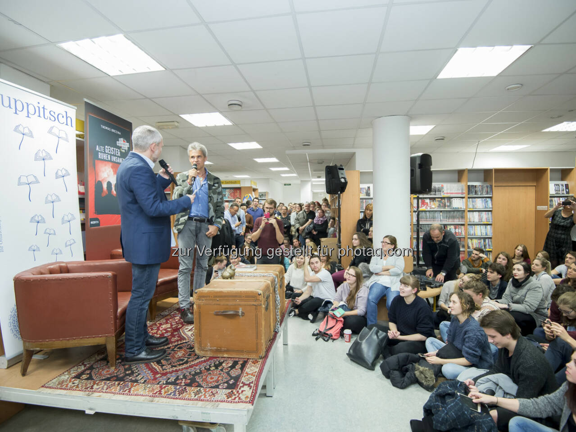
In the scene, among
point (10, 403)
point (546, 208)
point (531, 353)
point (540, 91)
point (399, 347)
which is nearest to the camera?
point (531, 353)

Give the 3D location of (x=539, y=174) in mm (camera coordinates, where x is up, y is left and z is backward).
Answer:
(1043, -6278, -6899)

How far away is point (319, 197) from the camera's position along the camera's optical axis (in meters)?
23.0

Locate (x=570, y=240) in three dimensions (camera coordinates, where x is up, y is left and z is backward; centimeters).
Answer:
(-46, -535, -520)

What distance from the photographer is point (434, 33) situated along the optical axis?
8.57 ft

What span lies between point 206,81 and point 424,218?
18.8 feet

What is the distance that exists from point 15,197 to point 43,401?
4.86 feet

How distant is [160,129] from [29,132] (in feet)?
11.6

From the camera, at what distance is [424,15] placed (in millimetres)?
2359

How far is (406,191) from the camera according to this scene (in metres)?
4.86

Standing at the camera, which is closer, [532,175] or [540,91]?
[540,91]

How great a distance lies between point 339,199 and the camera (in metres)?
5.69

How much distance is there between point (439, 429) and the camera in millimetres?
1700

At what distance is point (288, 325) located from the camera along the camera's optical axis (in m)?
3.93

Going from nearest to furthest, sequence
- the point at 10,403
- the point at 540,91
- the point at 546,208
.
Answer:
the point at 10,403
the point at 540,91
the point at 546,208

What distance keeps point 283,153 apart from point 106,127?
16.9 ft

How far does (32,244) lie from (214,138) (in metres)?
4.49

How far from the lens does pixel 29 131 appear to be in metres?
2.46

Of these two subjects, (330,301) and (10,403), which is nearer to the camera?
(10,403)

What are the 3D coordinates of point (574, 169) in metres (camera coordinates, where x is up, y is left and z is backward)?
(1.13, -6.93, -6.64)

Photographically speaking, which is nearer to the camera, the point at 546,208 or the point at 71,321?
the point at 71,321

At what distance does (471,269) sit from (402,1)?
3887mm

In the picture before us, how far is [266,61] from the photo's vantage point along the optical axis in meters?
3.14
